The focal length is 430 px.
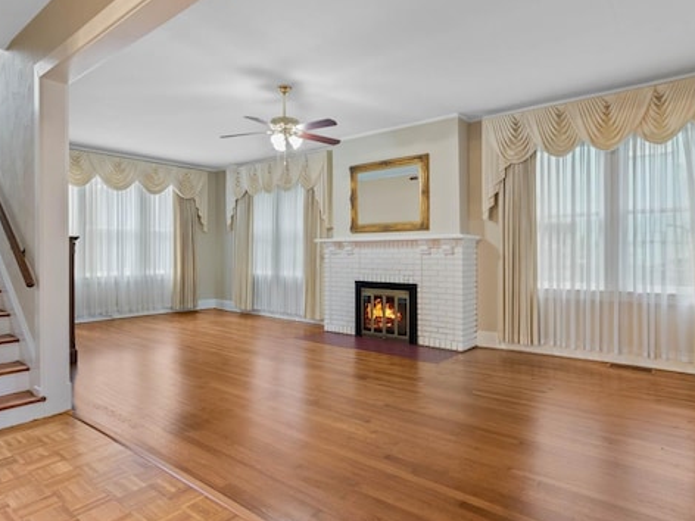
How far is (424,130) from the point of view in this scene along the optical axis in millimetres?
5473

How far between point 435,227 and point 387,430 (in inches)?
122

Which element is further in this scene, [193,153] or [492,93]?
[193,153]

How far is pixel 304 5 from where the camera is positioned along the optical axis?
2834mm

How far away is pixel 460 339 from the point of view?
5.10 metres

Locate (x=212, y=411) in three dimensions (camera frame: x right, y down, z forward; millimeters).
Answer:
(-992, 1112, 3244)

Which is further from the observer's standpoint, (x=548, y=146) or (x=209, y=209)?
(x=209, y=209)

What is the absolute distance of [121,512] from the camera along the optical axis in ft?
6.63

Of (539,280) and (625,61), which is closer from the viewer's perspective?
(625,61)

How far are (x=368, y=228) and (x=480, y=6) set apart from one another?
3530 millimetres

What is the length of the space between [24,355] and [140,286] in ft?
14.9

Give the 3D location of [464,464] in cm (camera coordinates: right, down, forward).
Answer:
(65, 113, 242)

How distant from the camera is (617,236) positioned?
14.5ft

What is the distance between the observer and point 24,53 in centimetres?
330

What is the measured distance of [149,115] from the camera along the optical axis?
527cm

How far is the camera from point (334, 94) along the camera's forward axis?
4.51 meters

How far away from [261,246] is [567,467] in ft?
21.2

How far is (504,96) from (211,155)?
4924 millimetres

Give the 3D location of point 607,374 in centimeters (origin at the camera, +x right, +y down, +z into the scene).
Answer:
(248, 108, 411)

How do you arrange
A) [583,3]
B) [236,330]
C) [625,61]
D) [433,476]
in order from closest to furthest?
[433,476] < [583,3] < [625,61] < [236,330]

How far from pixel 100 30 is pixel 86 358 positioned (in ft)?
11.9

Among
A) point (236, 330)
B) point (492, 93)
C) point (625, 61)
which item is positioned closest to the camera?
point (625, 61)

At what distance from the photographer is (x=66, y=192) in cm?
331
